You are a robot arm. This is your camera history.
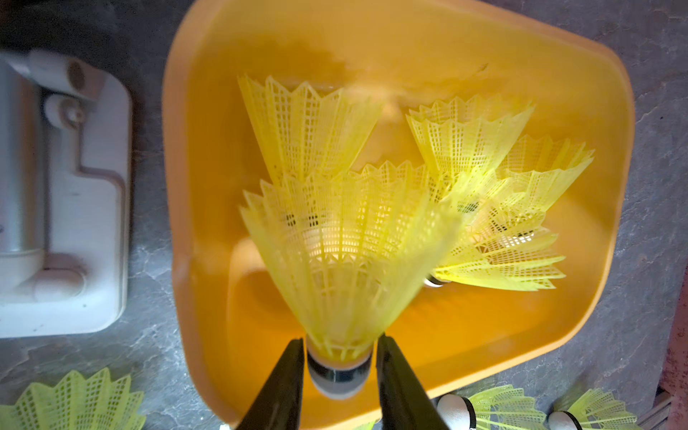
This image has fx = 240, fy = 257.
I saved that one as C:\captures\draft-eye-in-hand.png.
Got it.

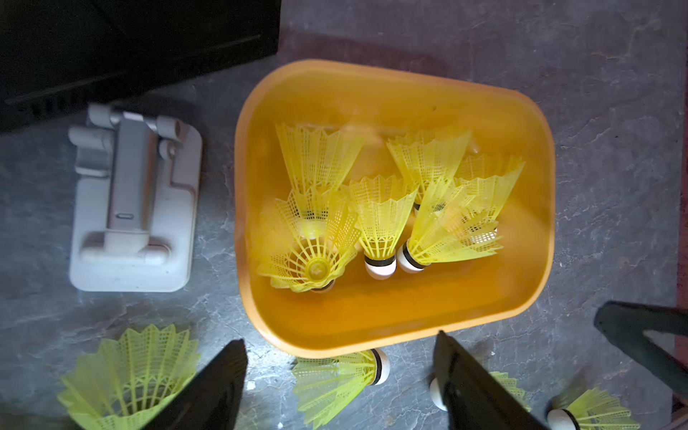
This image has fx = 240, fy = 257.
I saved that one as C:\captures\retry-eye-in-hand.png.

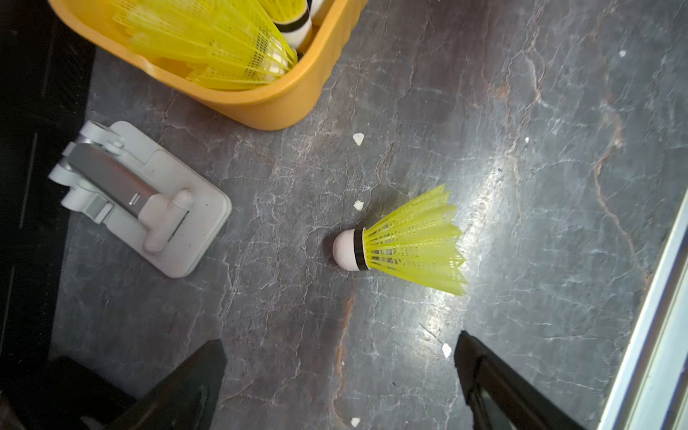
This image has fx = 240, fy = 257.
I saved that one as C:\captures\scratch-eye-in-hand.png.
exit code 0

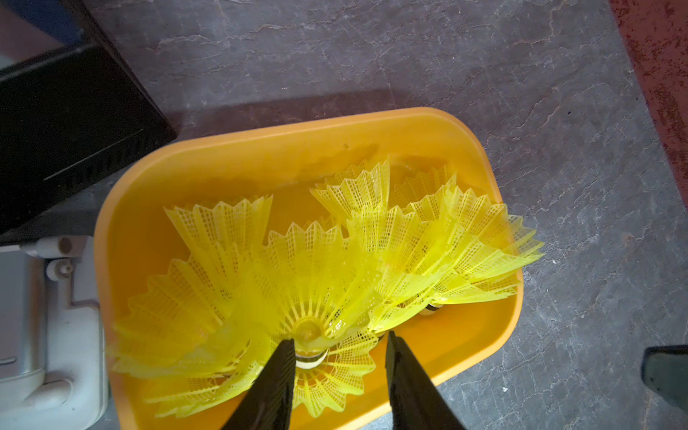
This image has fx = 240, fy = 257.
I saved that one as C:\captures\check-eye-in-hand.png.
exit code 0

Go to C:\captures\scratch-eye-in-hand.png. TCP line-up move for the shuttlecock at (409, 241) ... 4.0cm right, then 1.0cm up.
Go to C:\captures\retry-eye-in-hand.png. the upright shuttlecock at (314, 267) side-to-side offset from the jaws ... 1.9cm left.
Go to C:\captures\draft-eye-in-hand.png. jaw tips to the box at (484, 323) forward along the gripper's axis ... 5.2cm.
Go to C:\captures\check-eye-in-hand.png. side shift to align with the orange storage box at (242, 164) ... 6.3cm left.
